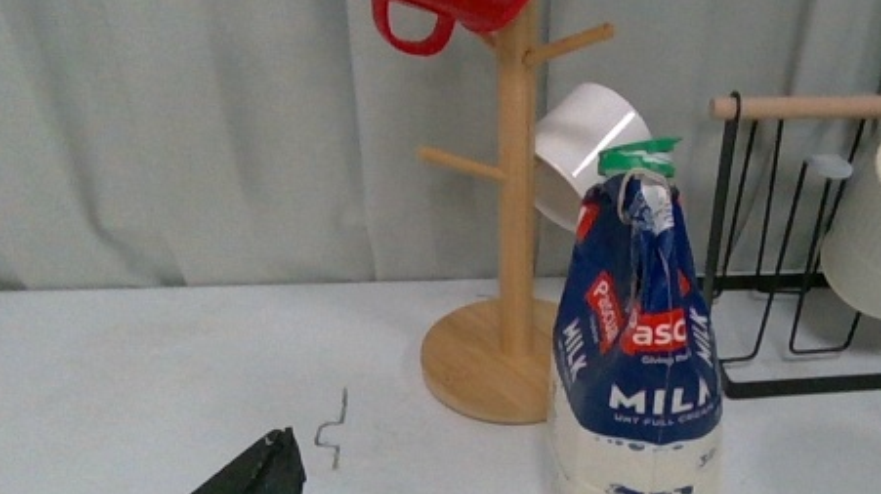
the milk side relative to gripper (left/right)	right
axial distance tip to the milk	16.2 cm
